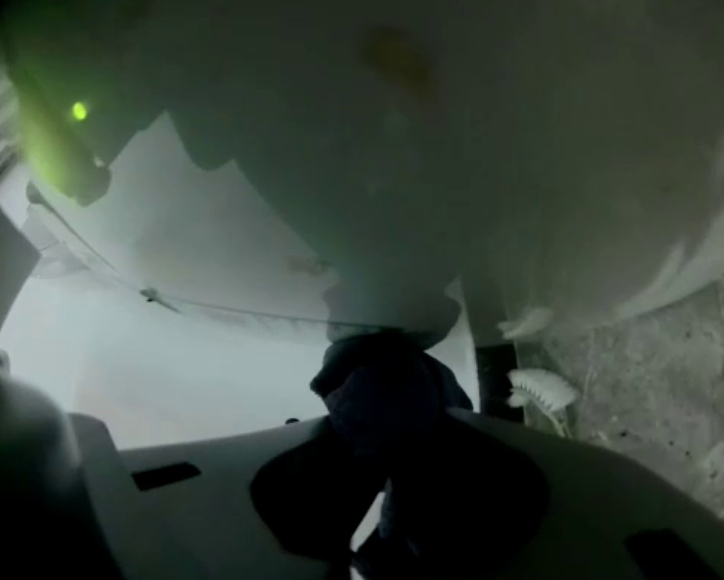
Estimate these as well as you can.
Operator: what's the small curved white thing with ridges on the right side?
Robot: it looks like a pale, curved piece with a row of ridges or bristles, but i can't tell exactly what it is.
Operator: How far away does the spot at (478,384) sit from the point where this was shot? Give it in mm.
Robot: 304
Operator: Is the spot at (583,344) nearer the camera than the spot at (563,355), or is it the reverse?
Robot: spot at (583,344)
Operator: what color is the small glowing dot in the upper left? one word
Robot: green
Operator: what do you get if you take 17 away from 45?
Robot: you get 28
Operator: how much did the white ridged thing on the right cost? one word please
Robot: unknown
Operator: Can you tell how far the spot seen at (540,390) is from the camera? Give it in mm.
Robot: 231
